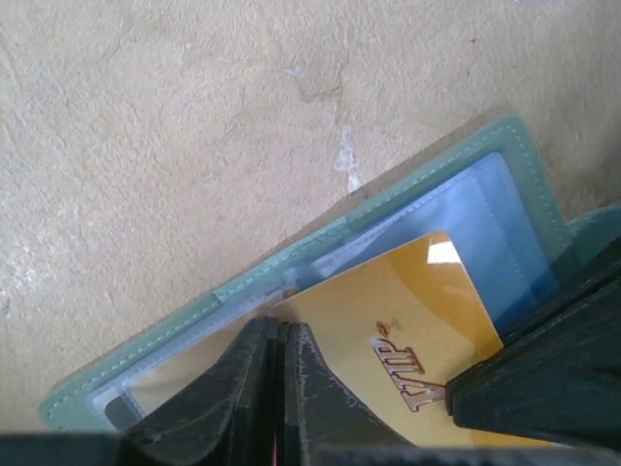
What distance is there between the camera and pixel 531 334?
142 millimetres

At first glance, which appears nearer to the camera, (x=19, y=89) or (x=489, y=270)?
(x=19, y=89)

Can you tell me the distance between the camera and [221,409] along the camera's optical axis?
3.25 inches

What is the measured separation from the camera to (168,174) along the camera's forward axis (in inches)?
5.70

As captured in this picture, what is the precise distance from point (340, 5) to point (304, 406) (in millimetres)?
106

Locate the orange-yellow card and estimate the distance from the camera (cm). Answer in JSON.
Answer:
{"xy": [395, 307], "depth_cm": 15.5}

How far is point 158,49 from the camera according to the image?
0.451 ft

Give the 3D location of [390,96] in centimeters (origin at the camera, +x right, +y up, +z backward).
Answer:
(2.2, 3.8, -15.2)

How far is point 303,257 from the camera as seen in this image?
15.5 centimetres

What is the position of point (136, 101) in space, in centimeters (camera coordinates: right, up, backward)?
(-4.5, 3.4, -13.9)

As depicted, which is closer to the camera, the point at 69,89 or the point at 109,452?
the point at 109,452

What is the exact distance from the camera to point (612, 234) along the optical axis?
0.17 meters

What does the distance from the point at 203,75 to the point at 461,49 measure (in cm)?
7.3

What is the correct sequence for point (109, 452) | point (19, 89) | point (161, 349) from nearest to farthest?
point (109, 452) → point (19, 89) → point (161, 349)

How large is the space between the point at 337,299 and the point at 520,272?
0.193 ft

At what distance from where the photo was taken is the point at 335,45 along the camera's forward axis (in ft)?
0.48

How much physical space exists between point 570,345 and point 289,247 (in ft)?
0.25

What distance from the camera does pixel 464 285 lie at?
0.502 ft
